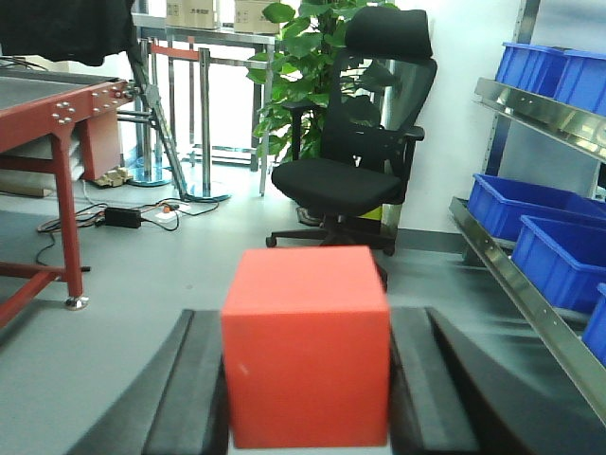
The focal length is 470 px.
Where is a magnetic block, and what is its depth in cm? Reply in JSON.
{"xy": [306, 312], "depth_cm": 8.8}
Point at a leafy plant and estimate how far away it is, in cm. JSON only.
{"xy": [312, 37], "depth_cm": 240.0}
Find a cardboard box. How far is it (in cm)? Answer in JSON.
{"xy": [249, 19], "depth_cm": 264.1}
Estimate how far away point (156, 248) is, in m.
2.264
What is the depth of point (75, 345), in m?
1.581
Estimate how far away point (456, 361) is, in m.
0.088
